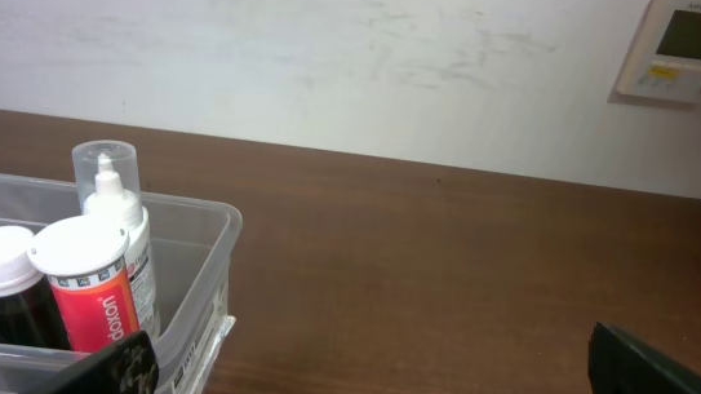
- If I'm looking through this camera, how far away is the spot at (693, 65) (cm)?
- Close to 52.7 cm.
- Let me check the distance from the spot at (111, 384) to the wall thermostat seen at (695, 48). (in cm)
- Looks like 68.4 cm.
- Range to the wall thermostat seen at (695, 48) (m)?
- About 0.516 m.
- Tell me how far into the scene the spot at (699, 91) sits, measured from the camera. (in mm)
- Its depth is about 542 mm.
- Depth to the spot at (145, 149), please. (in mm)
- 564 mm.
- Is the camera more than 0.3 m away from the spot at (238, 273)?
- Yes.
